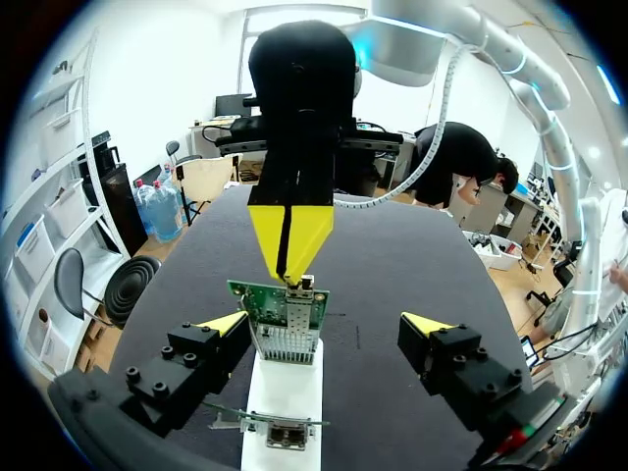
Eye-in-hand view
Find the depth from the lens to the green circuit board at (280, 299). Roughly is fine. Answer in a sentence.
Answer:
I'd say 5in.
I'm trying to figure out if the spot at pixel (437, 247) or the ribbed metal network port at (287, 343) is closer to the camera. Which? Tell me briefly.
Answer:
The ribbed metal network port at (287, 343), I think.
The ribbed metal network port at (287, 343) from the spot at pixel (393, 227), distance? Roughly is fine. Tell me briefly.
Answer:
~15in
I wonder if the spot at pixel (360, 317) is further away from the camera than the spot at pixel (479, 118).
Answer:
nope
